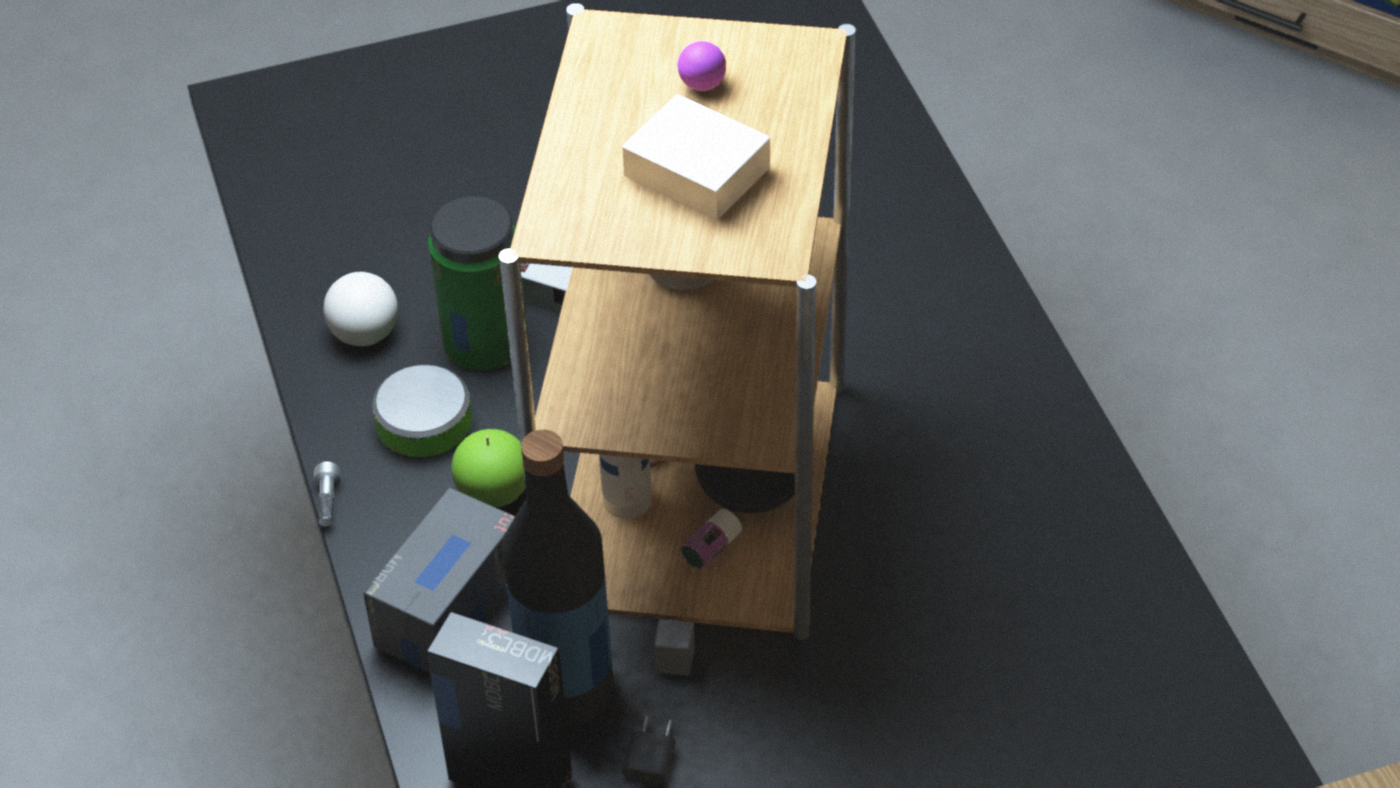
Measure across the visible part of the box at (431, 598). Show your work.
Real size ≈ 14.7 cm
Edge pixels: (387, 652), (502, 512)
Size in the image = √((502 - 387)² + (652 - 512)²) = 181 px
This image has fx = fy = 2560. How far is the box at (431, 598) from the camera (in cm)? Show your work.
Distance = focal length × real size / size in the image = 2560 × 14.7 / 181 = 207.9 cm
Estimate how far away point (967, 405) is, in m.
2.263
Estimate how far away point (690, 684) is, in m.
2.068
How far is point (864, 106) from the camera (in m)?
2.528
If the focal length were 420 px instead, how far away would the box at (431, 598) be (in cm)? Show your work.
Distance = focal length × real size / size in the image = 420 × 14.7 / 181 = 34.1 cm
